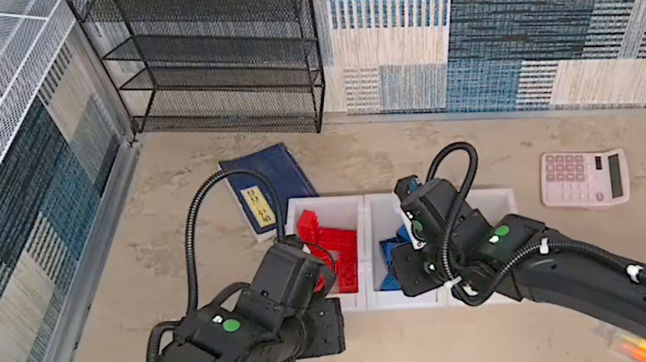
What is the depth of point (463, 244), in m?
0.683
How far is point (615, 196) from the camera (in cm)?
106.7
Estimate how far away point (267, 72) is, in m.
1.180
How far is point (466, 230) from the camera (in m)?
0.689
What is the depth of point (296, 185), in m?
1.113
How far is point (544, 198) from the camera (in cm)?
109.2
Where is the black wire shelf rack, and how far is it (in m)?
(194, 37), 1.114 m
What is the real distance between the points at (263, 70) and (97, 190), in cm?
37.6
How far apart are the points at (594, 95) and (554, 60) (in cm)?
13.2
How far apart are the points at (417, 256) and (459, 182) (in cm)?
35.7
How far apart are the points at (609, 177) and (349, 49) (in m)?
0.519
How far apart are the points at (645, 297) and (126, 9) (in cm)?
94.2
